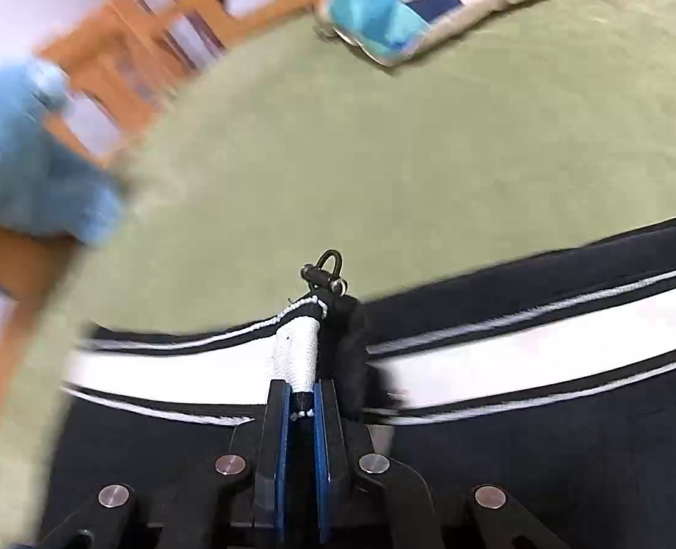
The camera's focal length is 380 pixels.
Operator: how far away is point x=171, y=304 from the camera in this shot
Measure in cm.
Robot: About 32.8 cm.
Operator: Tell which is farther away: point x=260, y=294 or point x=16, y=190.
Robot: Point x=16, y=190.
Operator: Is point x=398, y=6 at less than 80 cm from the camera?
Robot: Yep.
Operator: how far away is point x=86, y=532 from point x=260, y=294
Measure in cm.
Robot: About 23.6 cm.
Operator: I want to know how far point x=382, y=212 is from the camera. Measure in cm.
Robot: About 27.7 cm.
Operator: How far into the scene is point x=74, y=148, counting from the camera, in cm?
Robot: About 60.8 cm.
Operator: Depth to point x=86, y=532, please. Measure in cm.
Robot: About 4.6 cm.
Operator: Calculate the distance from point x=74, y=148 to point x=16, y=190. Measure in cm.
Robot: About 25.3 cm.
